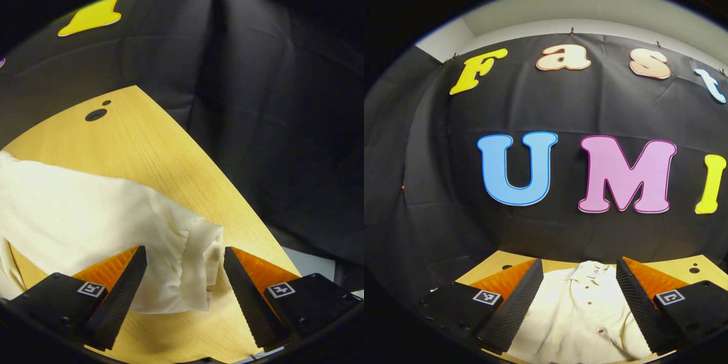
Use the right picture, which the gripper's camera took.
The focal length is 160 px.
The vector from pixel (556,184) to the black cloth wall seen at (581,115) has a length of 0.303 metres.
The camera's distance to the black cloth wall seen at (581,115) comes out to 0.528 metres.
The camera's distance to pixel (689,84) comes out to 0.350 metres.
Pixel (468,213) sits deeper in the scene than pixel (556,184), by 0.167 metres.
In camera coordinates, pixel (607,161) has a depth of 0.524 metres.
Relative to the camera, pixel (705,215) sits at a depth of 0.431 metres.
